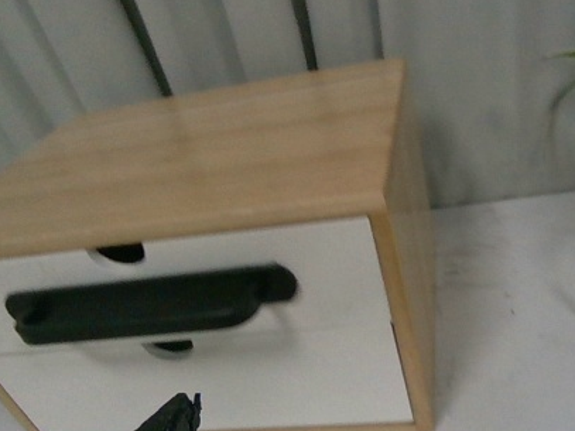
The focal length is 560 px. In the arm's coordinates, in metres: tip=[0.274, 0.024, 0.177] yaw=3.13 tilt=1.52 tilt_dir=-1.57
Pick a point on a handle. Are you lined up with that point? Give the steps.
Handle: at (153, 304)
Going straight down, the gripper lands: below the picture
Error right in the picture ≈ -0.148 m
Error up in the picture ≈ 0.191 m
Picture right, in the arm's axes = (cos(yaw), sin(yaw)) = (cos(3.13), sin(3.13)) = (-1.000, 0.012)
Picture up, in the arm's axes = (-sin(yaw), cos(yaw)) = (-0.012, -1.000)
Move = error right × picture right + error up × picture up = -0.148 × (-1.000, 0.012) + 0.191 × (-0.012, -1.000) = (0.146, -0.193) m
Goal = tip + move = (0.274, 0.024) + (0.146, -0.193) = (0.420, -0.169) m
Distance to move = √(0.146² + (-0.193)²) = 0.242 m
Lined up (within 0.02 m)? 0.242 ≥ 0.02, so no
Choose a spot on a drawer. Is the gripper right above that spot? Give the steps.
Drawer: at (328, 256)
Going straight down, the gripper lands: below the picture
Error right in the picture ≈ -0.041 m
Error up in the picture ≈ 0.195 m
Picture right, in the arm's axes = (cos(yaw), sin(yaw)) = (cos(3.13), sin(3.13)) = (-1.000, 0.012)
Picture up, in the arm's axes = (-sin(yaw), cos(yaw)) = (-0.012, -1.000)
Move = error right × picture right + error up × picture up = -0.041 × (-1.000, 0.012) + 0.195 × (-0.012, -1.000) = (0.039, -0.195) m
Goal = tip + move = (0.274, 0.024) + (0.039, -0.195) = (0.313, -0.171) m
Distance to move = √(0.039² + (-0.195)²) = 0.199 m
Lined up (within 0.02 m)? 0.199 ≥ 0.02, so no
